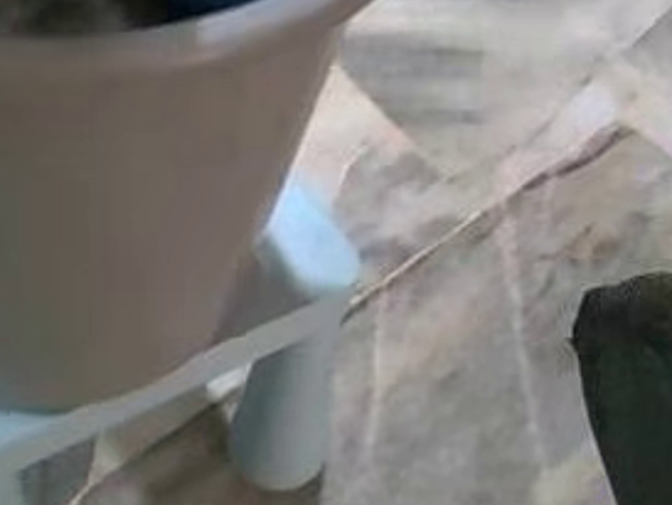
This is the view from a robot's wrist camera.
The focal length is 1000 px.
**Question:** What's the depth of the point at (663, 99) in this frame?
[A] 2.83 m [B] 1.29 m [C] 0.27 m [D] 0.58 m
**Answer:** [B] 1.29 m

**Question:** Check whether the point at (328, 449) lies at a greater depth than the point at (198, 1).
[A] No [B] Yes
**Answer:** [B] Yes

**Question:** What is the distance between the camera and the point at (594, 25)?
[A] 1.34 m [B] 0.86 m [C] 0.36 m [D] 0.56 m
**Answer:** [A] 1.34 m

**Question:** checking depth order, the point at (557, 395) or the point at (272, 476) nearer the camera?
[A] the point at (272, 476) [B] the point at (557, 395)
**Answer:** [A] the point at (272, 476)

**Question:** Judging from the image, how far is the point at (328, 341) from the point at (328, 449)?
[A] 0.22 m [B] 0.13 m
**Answer:** [A] 0.22 m

**Question:** Depth estimate for the point at (328, 341), please.
[A] 0.73 m [B] 0.38 m [C] 1.38 m [D] 0.20 m
**Answer:** [A] 0.73 m

**Question:** The point at (557, 395) to the point at (198, 1), how far?
[A] 1.59 m [B] 0.33 m [C] 0.73 m [D] 3.48 m
**Answer:** [C] 0.73 m

